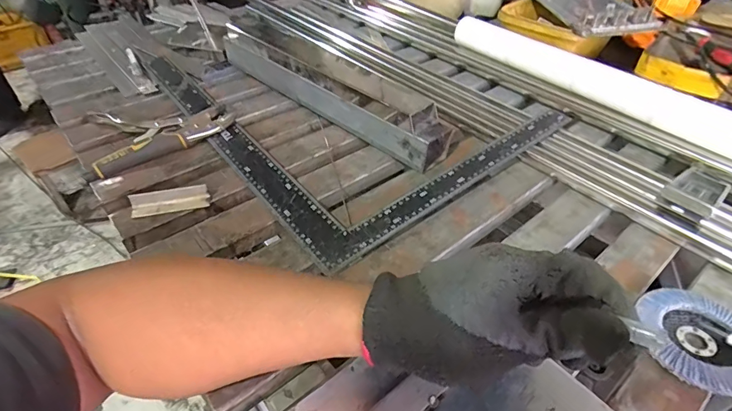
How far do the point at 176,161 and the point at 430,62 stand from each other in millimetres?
500

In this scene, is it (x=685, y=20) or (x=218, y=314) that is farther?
(x=685, y=20)

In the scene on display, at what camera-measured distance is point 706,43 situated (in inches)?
21.84

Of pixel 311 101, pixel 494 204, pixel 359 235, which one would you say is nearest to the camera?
pixel 359 235

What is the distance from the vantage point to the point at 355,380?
315 mm

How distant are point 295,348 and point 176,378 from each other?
0.088 meters

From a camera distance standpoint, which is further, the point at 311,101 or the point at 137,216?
the point at 311,101

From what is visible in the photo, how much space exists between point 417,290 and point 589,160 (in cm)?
38.1

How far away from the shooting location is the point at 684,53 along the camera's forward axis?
2.084 ft

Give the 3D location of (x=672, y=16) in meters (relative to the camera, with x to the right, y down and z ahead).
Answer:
(0.528, -0.327, 0.699)

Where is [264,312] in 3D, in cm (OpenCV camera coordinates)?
(-6.8, 7.2, 27.3)

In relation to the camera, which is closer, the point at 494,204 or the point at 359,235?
the point at 359,235

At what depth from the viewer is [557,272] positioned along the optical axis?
23.7 cm

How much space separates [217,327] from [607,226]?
1.324 ft

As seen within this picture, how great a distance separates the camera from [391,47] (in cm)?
83.4

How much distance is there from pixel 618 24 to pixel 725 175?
279 mm

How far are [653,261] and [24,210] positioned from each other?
2.130m

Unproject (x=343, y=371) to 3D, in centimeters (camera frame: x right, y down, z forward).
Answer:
(-1.7, 13.1, 32.1)

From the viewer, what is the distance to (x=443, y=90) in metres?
0.653

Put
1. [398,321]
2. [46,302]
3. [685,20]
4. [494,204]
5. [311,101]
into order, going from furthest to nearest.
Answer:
[685,20] > [311,101] > [494,204] > [46,302] > [398,321]

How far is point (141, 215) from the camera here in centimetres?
45.2

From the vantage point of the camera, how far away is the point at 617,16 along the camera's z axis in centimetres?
62.9

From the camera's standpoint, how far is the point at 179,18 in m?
0.827
